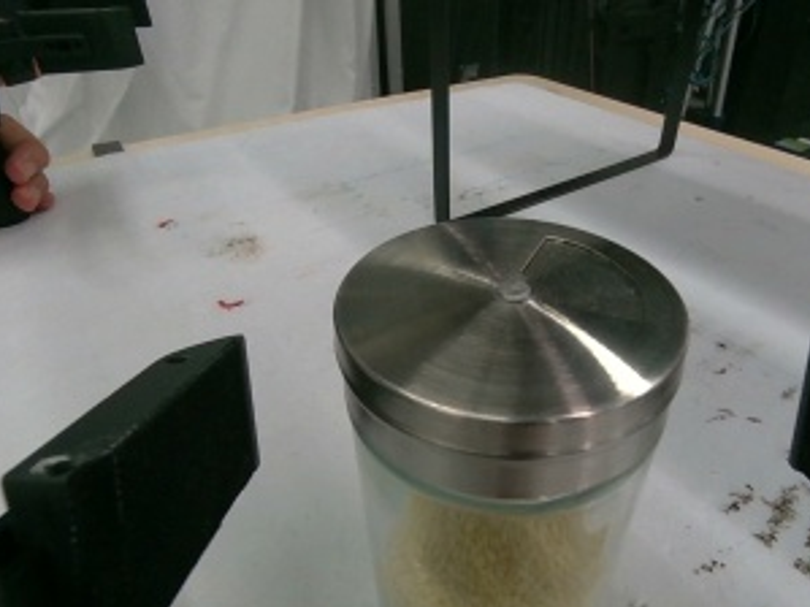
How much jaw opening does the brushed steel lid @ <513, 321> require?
4.3 cm.
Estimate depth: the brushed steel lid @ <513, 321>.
7.8 cm.
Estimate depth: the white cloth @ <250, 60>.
149.4 cm.
